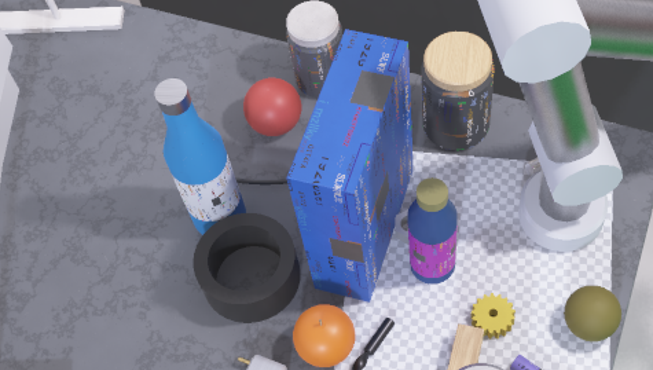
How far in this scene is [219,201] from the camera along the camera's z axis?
3.379 feet

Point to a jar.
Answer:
(312, 43)

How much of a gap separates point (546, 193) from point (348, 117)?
248mm

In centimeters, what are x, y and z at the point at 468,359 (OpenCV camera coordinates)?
(13.9, 17.2, 95.7)

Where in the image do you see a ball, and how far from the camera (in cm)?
(272, 106), 110.3 cm

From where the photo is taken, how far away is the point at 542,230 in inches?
40.17

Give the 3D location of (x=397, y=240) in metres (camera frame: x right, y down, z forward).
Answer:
(0.078, 0.060, 1.069)

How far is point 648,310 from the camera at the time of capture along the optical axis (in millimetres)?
1894

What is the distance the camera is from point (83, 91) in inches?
47.91

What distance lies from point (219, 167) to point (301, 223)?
120mm

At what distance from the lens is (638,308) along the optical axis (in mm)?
1898

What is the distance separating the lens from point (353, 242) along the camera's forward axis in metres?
0.922

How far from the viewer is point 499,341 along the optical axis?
0.996 metres

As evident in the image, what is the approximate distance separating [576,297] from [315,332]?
261 mm

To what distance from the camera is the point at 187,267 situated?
1.077 meters
